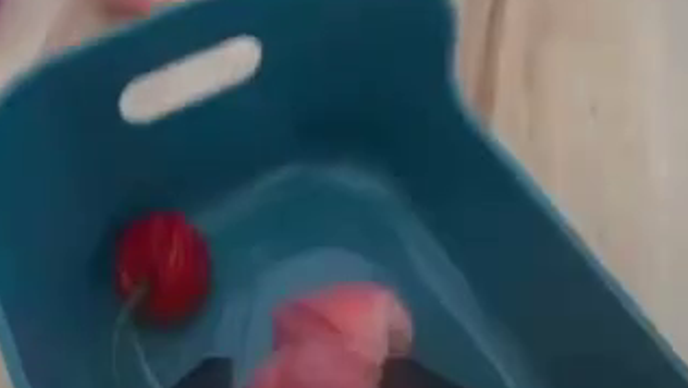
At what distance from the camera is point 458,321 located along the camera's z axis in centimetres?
17.1

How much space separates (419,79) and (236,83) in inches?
1.78

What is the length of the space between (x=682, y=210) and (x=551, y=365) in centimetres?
6.2

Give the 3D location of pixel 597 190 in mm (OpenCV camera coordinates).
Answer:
(66, 0, 198)

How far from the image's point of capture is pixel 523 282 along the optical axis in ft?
0.55

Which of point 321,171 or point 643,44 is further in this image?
point 643,44

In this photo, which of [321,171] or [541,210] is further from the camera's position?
[321,171]

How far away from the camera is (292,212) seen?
185mm

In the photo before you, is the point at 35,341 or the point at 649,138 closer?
the point at 35,341

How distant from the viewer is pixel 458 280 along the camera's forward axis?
17.7cm

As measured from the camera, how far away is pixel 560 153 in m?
0.20

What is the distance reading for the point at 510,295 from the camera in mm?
171

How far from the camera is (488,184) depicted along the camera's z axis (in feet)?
0.57

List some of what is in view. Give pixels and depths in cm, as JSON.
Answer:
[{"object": "tupperware", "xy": [64, 236], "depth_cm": 14.8}, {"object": "thin stem", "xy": [127, 310], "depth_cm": 16.1}]

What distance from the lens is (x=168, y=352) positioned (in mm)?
161

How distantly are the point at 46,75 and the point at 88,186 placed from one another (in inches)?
1.14

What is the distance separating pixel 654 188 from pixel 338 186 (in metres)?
0.08

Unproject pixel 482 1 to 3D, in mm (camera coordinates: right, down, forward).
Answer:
(42, -60, 236)
